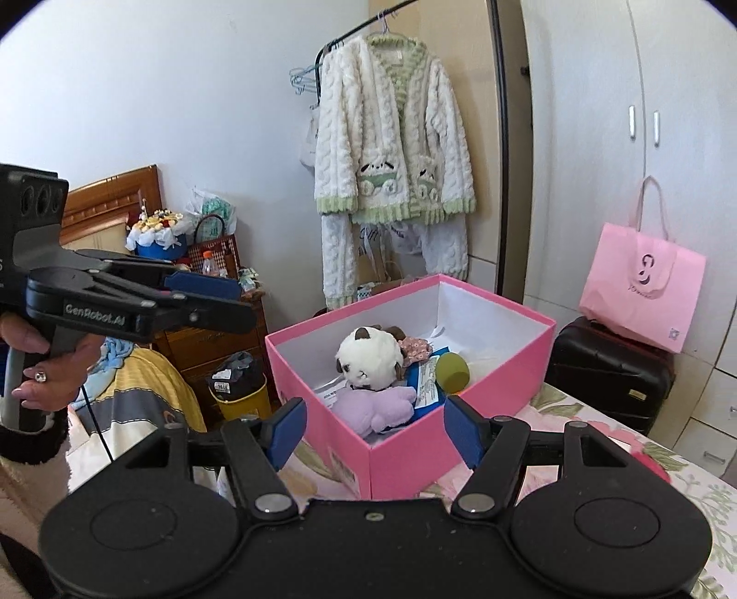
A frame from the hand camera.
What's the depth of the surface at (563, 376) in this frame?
about 81.4cm
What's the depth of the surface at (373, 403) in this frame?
about 36.5cm
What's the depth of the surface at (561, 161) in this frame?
about 80.3cm
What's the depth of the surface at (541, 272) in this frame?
about 99.6cm
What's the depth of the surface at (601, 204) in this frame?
about 76.4cm
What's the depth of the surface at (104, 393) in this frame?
about 77.8cm
